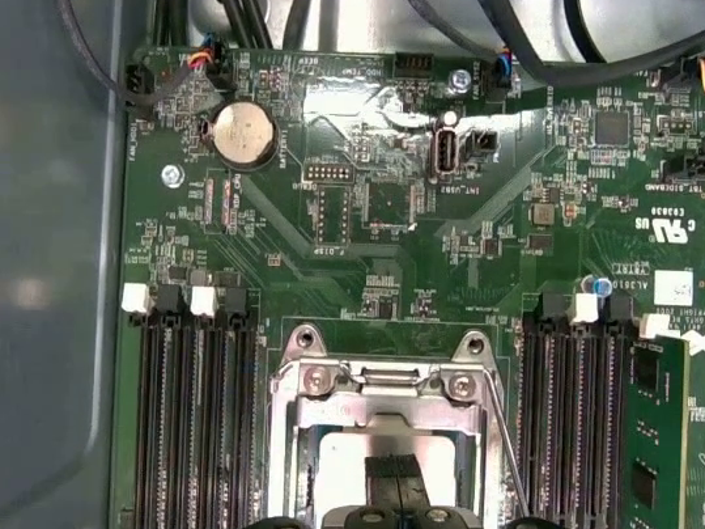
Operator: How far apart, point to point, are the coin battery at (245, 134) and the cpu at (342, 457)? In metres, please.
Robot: 0.107 m
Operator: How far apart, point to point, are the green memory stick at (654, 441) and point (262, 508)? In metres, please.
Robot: 0.122 m
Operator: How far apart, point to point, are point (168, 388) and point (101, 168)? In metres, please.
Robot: 0.073 m
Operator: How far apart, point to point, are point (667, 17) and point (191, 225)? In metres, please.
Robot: 0.186 m
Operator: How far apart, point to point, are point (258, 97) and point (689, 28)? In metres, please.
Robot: 0.159 m
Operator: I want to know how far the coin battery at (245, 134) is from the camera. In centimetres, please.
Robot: 16.7 cm
